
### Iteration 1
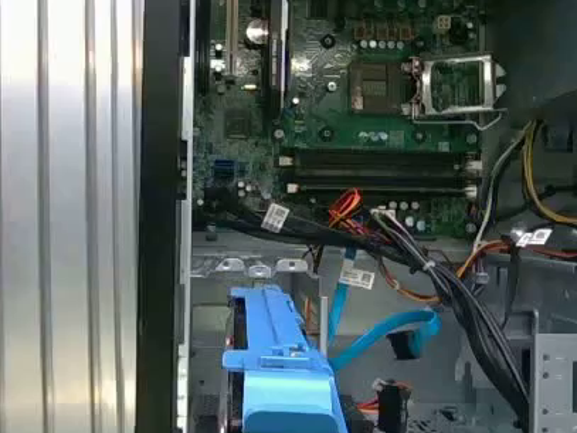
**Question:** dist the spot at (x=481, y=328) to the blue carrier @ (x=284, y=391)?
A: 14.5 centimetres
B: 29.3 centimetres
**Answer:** B

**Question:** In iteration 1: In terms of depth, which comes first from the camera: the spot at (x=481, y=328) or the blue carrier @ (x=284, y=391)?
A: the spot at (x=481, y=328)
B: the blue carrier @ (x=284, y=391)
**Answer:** B


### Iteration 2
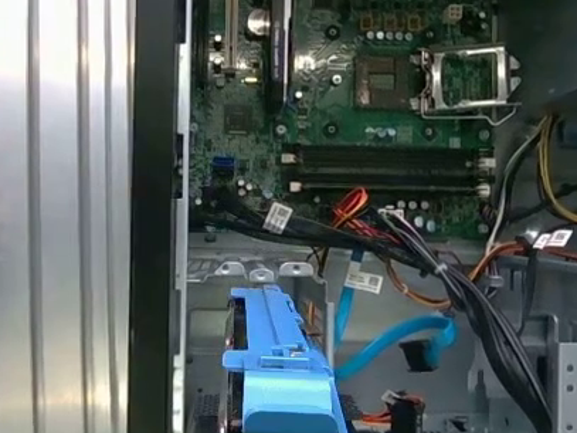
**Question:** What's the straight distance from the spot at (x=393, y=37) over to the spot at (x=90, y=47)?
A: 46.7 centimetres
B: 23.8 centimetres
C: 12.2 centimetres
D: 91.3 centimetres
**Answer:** B

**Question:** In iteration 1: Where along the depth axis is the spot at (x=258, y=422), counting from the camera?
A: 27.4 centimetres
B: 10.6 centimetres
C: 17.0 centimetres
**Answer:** B

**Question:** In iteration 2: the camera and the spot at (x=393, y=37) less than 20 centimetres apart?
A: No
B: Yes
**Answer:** A


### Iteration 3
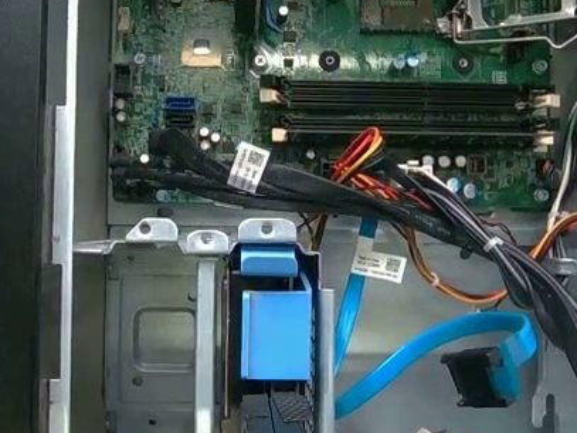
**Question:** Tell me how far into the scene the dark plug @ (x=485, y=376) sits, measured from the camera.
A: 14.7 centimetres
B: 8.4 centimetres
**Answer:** A

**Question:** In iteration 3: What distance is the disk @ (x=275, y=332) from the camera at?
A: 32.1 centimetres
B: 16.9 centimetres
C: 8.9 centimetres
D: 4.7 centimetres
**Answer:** B


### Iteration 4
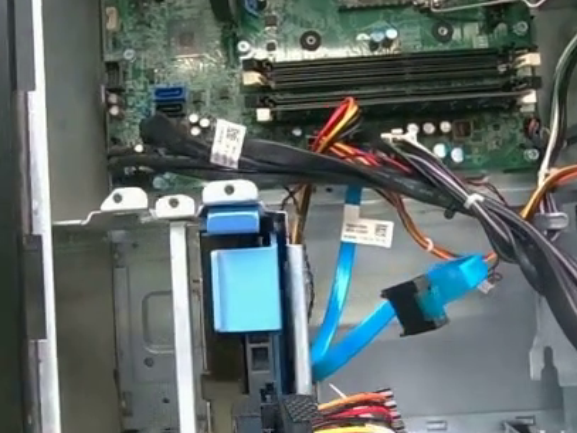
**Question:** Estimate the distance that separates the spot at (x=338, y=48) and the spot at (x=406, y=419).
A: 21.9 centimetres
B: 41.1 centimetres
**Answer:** A


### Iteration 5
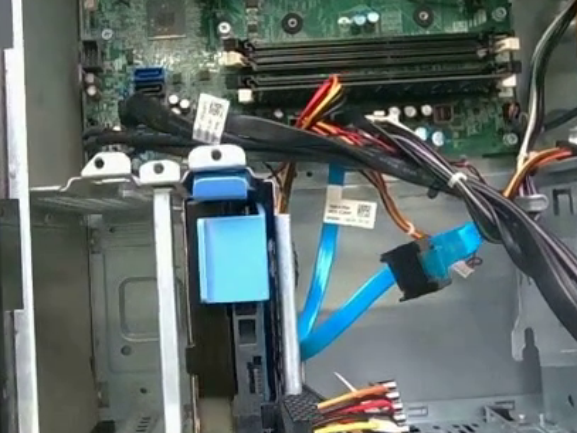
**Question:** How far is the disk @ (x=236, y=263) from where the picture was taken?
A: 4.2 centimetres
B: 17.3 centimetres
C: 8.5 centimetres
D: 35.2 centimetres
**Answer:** B

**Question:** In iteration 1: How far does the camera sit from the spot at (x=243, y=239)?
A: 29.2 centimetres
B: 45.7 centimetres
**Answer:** B

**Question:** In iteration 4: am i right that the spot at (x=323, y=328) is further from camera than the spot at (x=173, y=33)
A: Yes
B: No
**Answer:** B

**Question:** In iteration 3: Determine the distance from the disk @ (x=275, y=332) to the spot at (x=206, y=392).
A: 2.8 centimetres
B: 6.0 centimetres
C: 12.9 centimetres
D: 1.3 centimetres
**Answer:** A

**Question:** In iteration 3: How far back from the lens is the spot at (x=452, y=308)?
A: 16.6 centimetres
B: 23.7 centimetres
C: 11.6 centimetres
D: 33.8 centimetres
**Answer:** D

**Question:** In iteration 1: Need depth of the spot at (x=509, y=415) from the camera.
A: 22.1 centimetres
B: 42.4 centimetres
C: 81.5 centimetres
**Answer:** B

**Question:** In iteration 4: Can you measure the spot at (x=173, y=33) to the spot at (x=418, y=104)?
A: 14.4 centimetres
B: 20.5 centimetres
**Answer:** A

